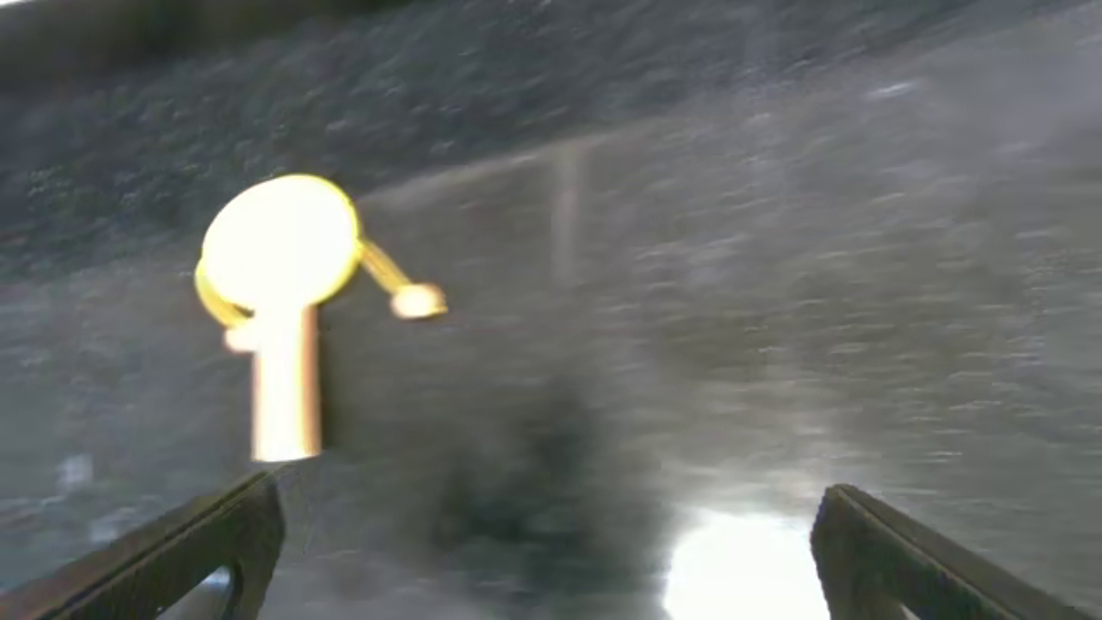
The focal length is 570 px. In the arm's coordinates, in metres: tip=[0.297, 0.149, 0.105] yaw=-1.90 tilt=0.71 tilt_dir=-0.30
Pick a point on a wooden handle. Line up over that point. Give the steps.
Wooden handle: at (284, 324)
Where the gripper would land: (556, 465)
Offset right in the image ~ -0.091 m
Offset up in the image ~ 0.044 m
Image right, in the arm's axes = (cos(yaw), sin(yaw)) = (cos(-1.90), sin(-1.90)) = (-0.323, -0.946)
Image up, in the arm's axes = (-sin(yaw), cos(yaw)) = (0.946, -0.323)
Move = offset right * image right + offset up * image up = -0.091 * (-0.323, -0.946) + 0.044 * (0.946, -0.323) = (0.071, 0.072) m
Goal = tip + move = (0.297, 0.149) + (0.071, 0.072) = (0.368, 0.221) m
Length of the move = sqrt(0.071**2 + 0.072**2) = 0.101 m
Lined up already (within 0.02 m)? 0.101 >= 0.02, so no
